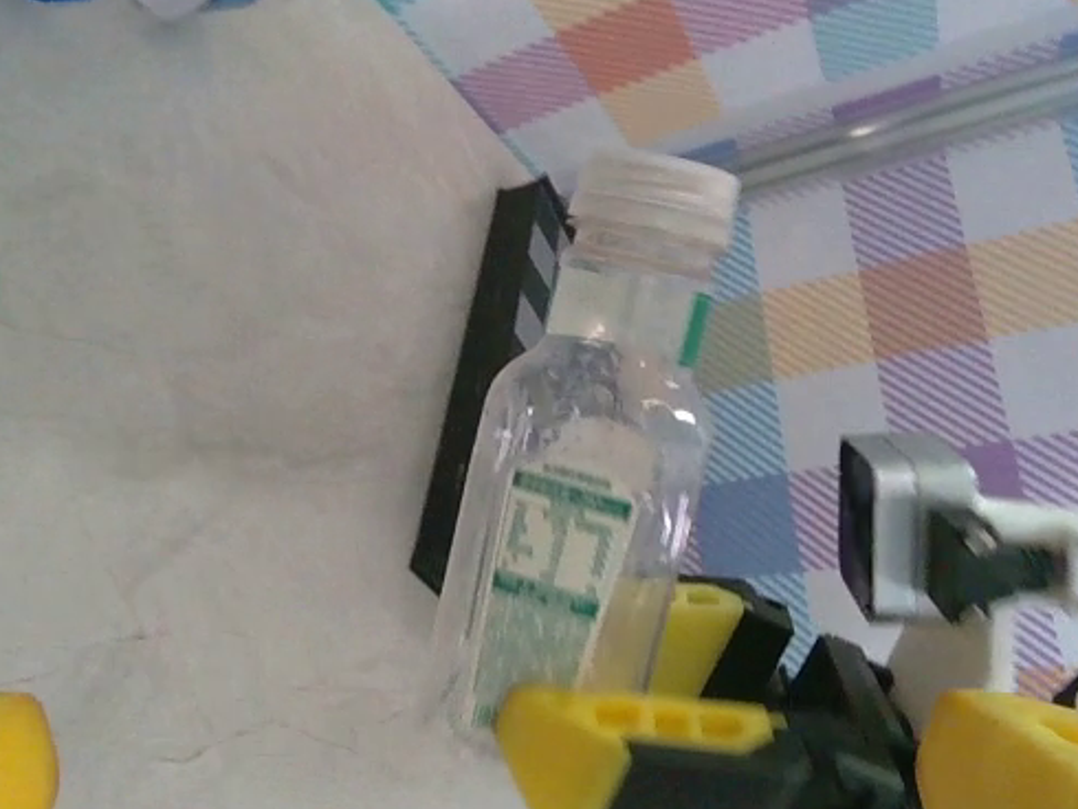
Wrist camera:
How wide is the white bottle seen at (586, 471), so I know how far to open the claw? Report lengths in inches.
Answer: 2.2in
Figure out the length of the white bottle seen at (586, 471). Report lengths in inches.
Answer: 5.1in
